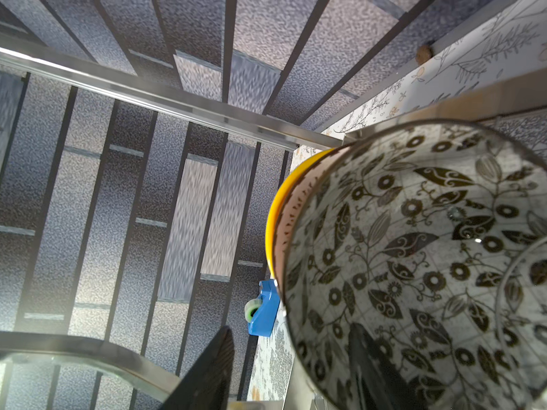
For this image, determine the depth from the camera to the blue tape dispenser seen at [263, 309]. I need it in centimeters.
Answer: 50.8 cm
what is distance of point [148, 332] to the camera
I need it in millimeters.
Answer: 609 mm
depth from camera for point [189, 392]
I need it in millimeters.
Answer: 65 mm
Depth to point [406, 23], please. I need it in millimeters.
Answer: 234 mm
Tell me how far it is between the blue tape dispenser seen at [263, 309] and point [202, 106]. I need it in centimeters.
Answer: 43.4 cm
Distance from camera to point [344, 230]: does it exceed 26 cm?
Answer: no
